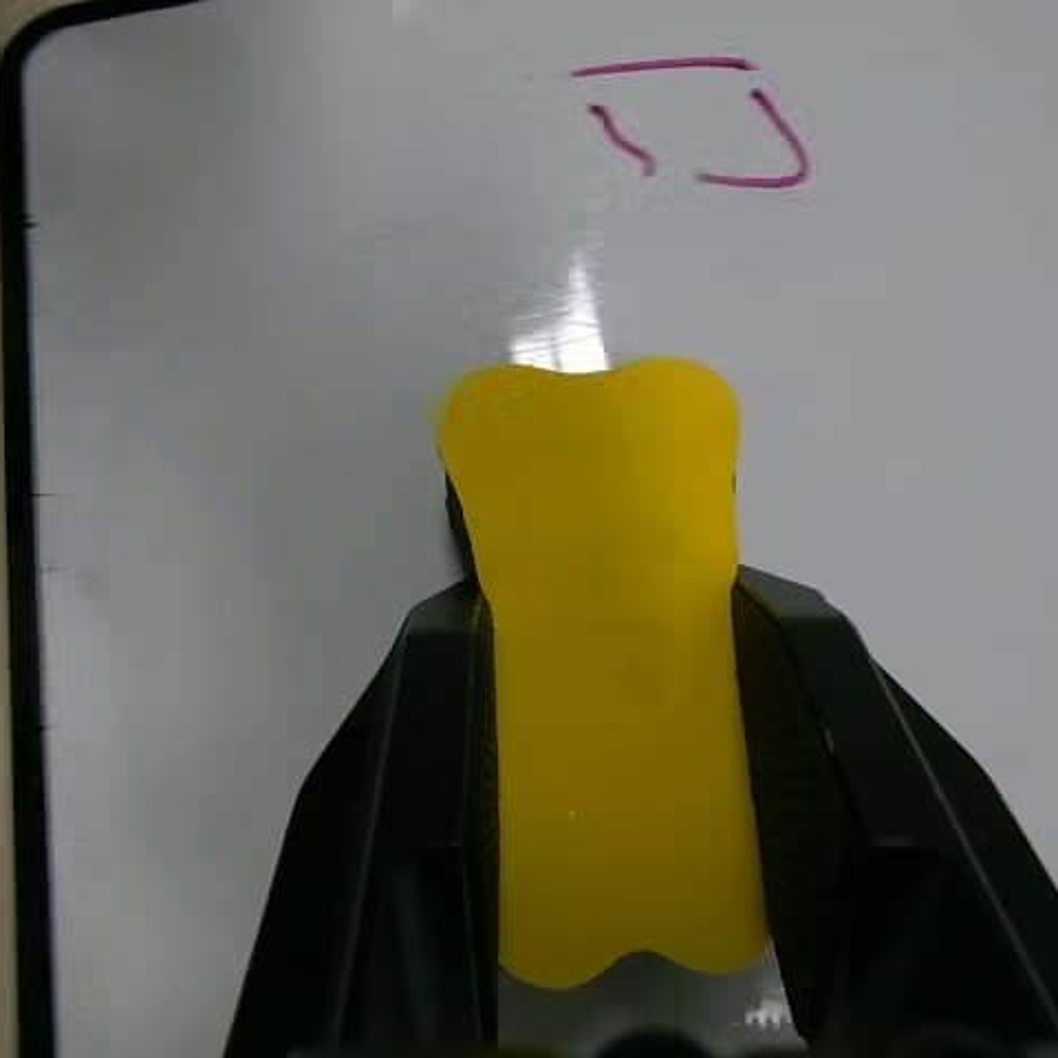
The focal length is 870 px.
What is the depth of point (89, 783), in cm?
11.5
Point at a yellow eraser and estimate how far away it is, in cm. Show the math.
Pixel: (605, 598)
Edge pixels: (585, 374), (617, 959)
Span in pixels = √((617 - 585)² + (959 - 374)²) = 586 px
True span ≈ 6.2 cm
Depth = focal length · true span / span in pixels = 870 · 6.2 / 586 = 9.2 cm
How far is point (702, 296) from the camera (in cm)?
14.1
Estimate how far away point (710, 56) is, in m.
0.154
